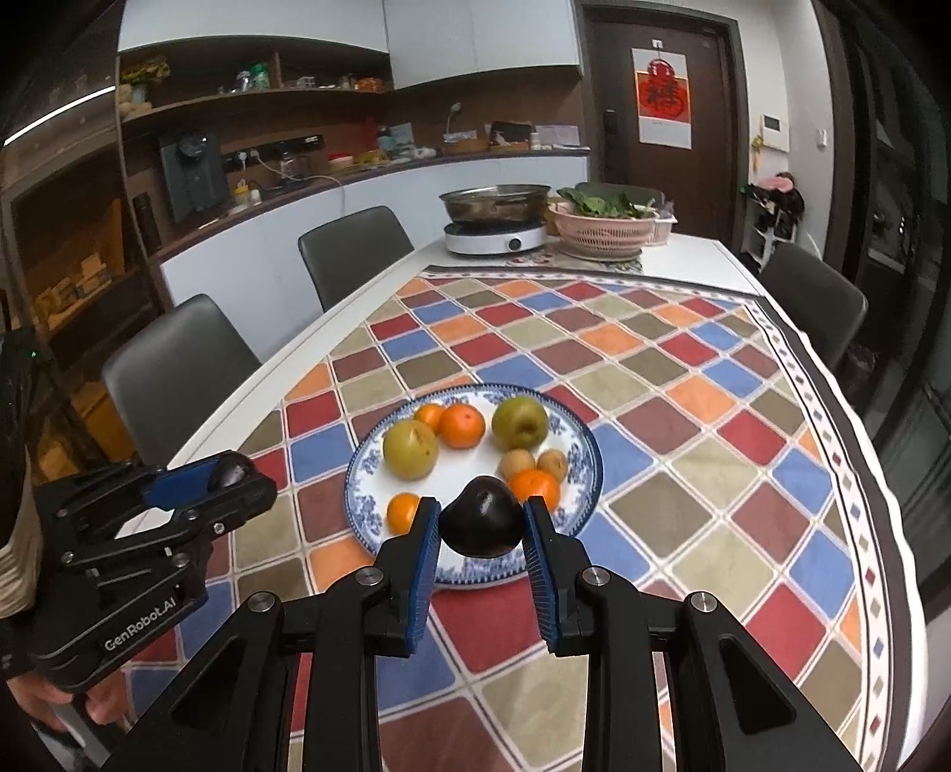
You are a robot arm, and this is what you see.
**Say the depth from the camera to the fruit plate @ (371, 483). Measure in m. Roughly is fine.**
About 0.30 metres

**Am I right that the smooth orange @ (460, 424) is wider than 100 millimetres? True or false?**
False

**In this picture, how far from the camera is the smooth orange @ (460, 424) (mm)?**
About 319 millimetres

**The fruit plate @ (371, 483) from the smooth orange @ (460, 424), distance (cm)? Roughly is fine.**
About 9 centimetres

